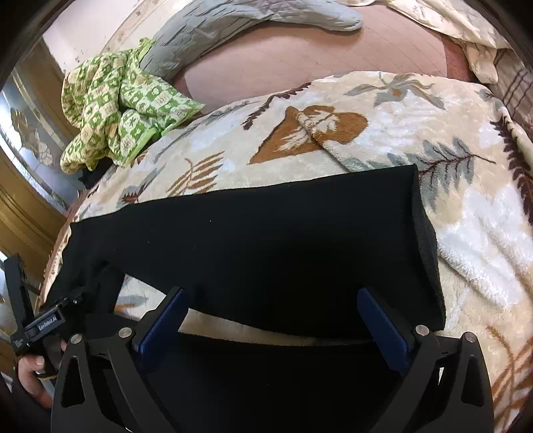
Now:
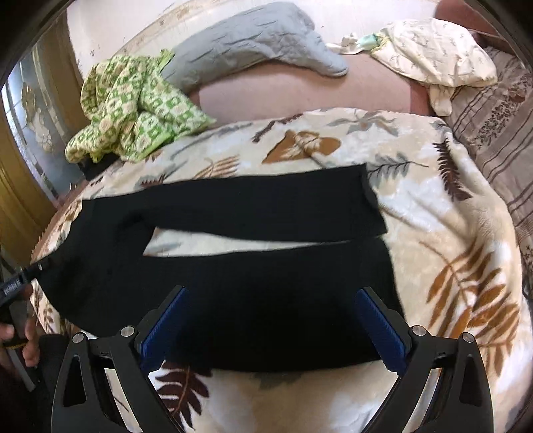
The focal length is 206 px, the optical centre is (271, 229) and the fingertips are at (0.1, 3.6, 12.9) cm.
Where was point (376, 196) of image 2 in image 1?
[433, 228]
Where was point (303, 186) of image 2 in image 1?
[312, 210]
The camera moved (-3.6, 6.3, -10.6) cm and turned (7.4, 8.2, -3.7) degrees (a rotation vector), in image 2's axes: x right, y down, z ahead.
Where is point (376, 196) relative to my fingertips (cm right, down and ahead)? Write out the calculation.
In image 1: (433, 228)
Lens distortion: too large to triangulate
Depth: about 22.3 cm
Right of the camera: about 12.7 cm
Down from the camera: about -4.0 cm
Offset = (right, down, depth) - fingertips = (12.7, -4.0, 22.3) - (0.1, 3.6, 12.9) = (12.6, -7.6, 9.4) cm
Between the fingers? no
